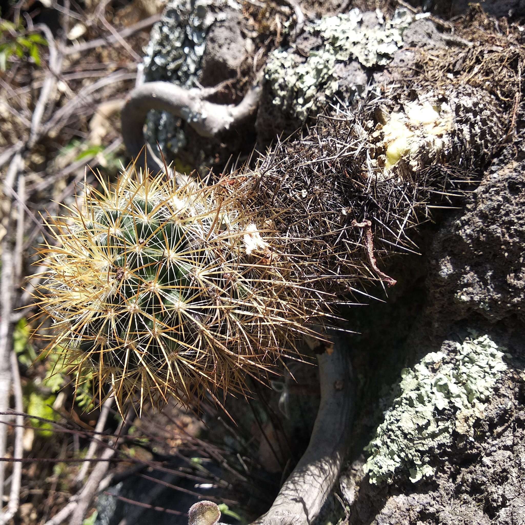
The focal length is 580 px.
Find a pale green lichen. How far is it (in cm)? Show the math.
Location: (331, 51)
Opposite edges: (273, 93), (408, 13)
Span in the image = sqrt((408 - 273)^2 + (93 - 13)^2) = 157 px
Real span ≈ 6.3 cm
Depth = focal length * real span / span in the image = 580 * 6.3 / 157 = 23.3 cm
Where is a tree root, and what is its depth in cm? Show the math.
Location: (180, 109)
Opposite edges: (122, 124), (258, 100)
Span in the image = sqrt((258 - 122)^2 + (124 - 100)^2) = 138 px
Real span ≈ 6.2 cm
Depth = focal length * real span / span in the image = 580 * 6.2 / 138 = 26.1 cm
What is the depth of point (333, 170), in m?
0.201
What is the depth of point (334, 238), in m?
0.202
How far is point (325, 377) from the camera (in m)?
0.233
